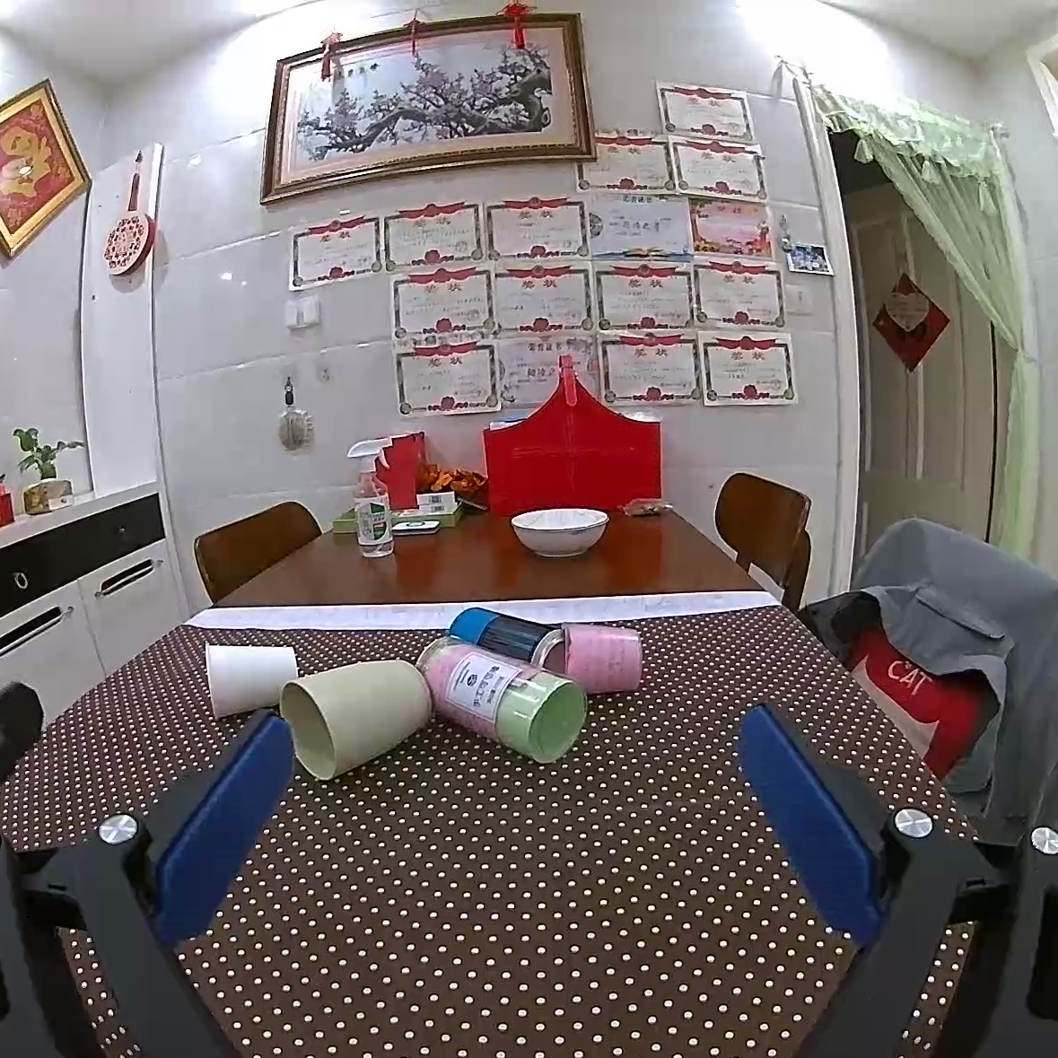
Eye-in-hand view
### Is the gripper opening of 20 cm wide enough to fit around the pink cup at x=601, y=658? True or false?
true

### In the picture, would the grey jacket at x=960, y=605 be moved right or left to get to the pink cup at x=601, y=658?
left

